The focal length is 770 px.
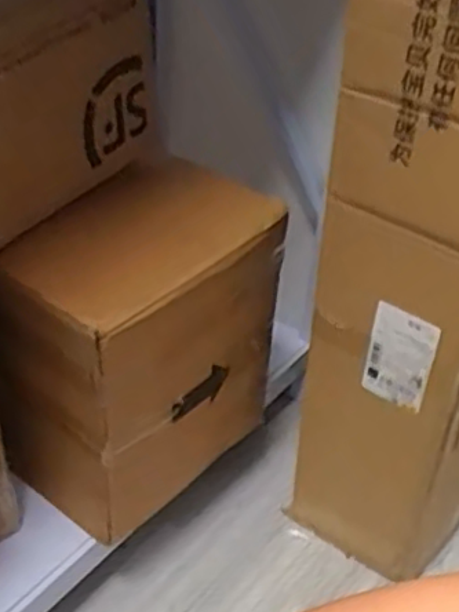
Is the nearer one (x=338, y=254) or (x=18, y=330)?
(x=18, y=330)

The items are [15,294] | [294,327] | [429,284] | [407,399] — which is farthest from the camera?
[294,327]

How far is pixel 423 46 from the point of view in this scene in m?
0.707

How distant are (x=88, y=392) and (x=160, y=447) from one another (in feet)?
0.575

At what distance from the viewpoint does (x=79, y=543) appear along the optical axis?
3.085 ft

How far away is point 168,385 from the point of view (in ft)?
2.771

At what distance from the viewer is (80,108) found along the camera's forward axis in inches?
32.68

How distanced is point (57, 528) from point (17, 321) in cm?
33.3

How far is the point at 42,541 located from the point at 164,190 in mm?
459

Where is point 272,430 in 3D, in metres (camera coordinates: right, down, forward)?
(0.073, 0.214, 1.310)

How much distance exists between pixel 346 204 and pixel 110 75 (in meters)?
0.282

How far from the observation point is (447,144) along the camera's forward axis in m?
0.739

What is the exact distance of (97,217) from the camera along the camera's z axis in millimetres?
866

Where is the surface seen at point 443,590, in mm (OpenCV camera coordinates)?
(87, 115, 307)

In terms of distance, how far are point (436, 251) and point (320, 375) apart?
290mm

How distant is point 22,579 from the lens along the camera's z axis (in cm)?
91.1

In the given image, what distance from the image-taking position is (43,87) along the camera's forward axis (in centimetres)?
78.1

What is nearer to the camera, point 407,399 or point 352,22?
point 352,22

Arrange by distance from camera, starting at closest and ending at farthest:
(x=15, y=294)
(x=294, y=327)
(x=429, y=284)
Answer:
(x=15, y=294), (x=429, y=284), (x=294, y=327)

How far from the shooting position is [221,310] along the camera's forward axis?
0.871 meters

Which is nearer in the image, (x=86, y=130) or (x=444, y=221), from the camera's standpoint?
(x=444, y=221)

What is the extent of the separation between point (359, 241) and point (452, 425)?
23.7 centimetres

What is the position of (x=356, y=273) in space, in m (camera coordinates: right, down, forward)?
(0.142, -0.034, 0.895)
